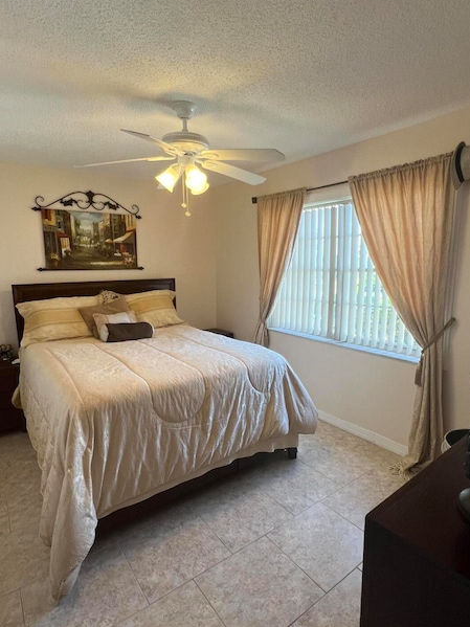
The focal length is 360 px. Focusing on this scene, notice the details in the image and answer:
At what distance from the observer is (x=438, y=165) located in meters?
2.30

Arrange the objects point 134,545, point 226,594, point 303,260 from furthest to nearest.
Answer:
point 303,260, point 134,545, point 226,594

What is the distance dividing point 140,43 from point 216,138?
1.34 metres

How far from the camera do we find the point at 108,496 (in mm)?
1865

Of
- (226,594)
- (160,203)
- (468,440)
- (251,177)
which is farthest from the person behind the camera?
(160,203)

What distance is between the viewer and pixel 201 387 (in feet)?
7.17

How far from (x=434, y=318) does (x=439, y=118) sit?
4.32 ft

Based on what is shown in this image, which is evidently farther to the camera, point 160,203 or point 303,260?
point 160,203

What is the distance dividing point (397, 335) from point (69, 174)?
3.46 m

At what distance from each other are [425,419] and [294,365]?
1.43 m

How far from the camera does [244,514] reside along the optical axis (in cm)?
218

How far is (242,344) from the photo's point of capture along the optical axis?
2.97m

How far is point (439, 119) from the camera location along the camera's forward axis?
234cm

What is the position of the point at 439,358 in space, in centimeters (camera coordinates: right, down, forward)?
(139, 31, 239)

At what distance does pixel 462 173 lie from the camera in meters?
2.16

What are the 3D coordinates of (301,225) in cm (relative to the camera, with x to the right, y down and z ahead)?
(66, -85, 350)

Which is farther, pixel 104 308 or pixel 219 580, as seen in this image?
pixel 104 308

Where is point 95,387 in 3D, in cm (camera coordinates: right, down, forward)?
(-76, 41, 202)

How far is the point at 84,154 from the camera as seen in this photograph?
128 inches

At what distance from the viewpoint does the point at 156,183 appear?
165 inches

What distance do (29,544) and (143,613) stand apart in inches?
32.8

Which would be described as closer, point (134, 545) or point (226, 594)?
point (226, 594)

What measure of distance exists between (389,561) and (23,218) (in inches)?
155
